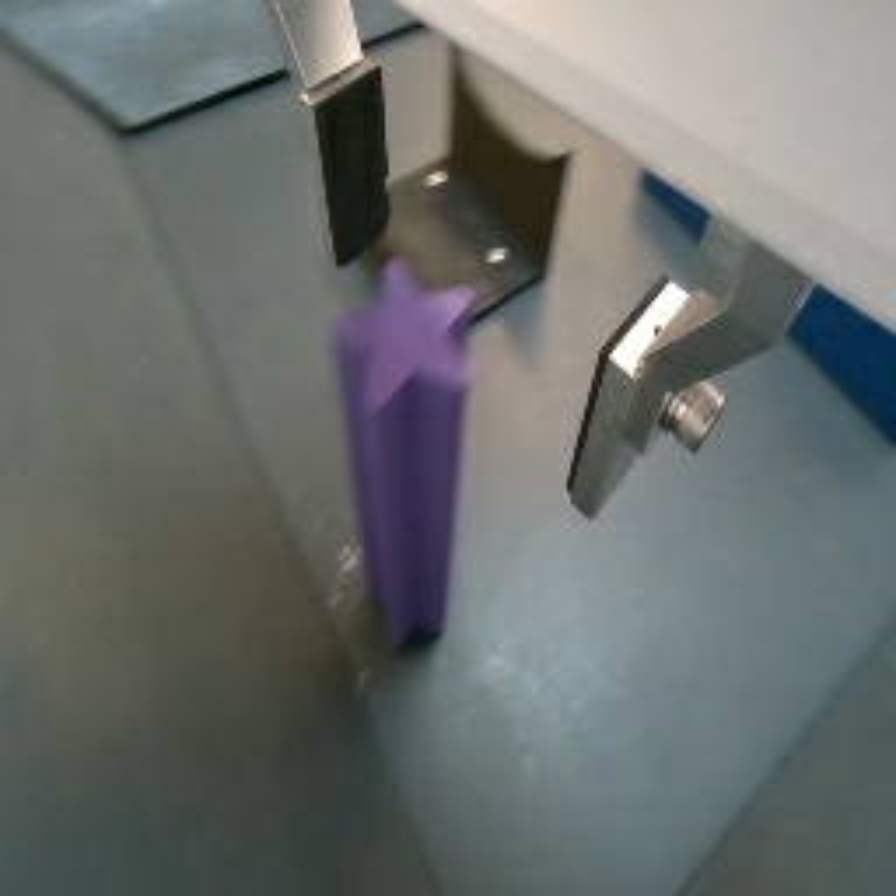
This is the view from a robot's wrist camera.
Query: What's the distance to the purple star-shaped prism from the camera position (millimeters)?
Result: 155
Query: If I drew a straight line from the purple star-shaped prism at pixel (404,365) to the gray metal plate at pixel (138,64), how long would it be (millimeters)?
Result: 431
